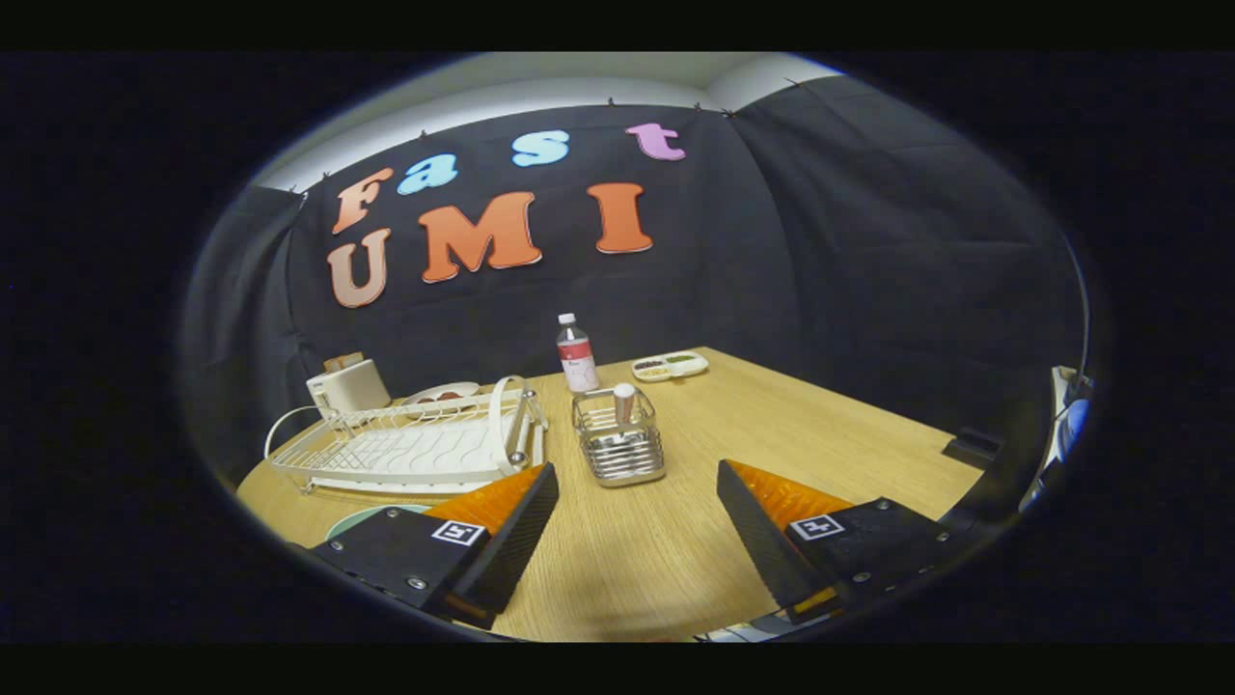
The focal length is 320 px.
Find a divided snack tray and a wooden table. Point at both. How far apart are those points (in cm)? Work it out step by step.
Divided snack tray: pixel (668, 364), depth ≈ 67.8 cm
Wooden table: pixel (791, 425), depth ≈ 37.9 cm
Offset in the image plane ≈ 16.0 cm
Depth offset = 67.8 − 37.9 = 29.9 cm
Distance = √(offset in the image plane² + depth offset²) = √(16.0² + 29.9²) = 33.9 cm
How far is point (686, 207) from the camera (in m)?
0.786
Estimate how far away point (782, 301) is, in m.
0.872
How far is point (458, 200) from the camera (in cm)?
65.8
